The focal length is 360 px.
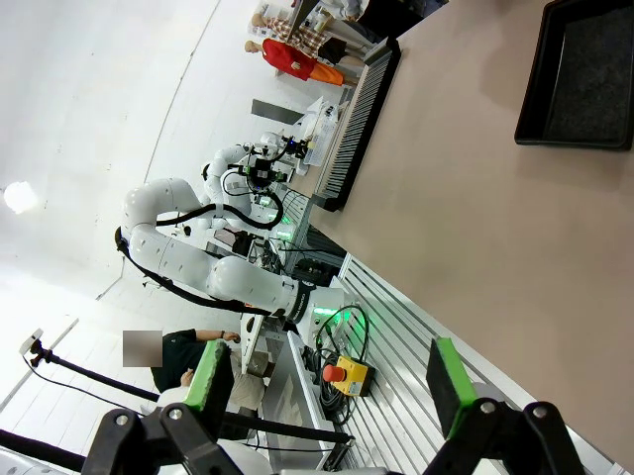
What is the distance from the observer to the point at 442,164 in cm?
49.8

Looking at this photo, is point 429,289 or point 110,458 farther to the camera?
point 429,289

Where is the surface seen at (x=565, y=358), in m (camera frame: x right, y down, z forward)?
(0.192, 0.089, 0.221)

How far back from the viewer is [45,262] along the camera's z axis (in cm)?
418.1

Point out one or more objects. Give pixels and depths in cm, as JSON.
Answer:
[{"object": "tray", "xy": [580, 74], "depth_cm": 25.4}, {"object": "rack", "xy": [362, 110], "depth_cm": 90.3}]

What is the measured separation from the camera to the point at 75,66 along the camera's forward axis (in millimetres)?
3871

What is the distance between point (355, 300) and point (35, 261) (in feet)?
17.13

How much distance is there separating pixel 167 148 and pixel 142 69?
4.076ft

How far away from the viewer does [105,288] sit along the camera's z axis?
441.9cm

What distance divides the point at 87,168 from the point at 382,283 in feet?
16.91

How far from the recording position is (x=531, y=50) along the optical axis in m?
0.35

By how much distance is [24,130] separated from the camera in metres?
3.90

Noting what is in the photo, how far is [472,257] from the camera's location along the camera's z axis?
1.241 feet

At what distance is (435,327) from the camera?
624 mm

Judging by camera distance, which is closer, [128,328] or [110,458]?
[110,458]

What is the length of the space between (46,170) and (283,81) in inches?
151.91

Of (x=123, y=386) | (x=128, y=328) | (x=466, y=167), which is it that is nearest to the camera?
(x=466, y=167)

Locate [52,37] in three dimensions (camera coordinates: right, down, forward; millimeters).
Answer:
(-4003, -3128, 3579)
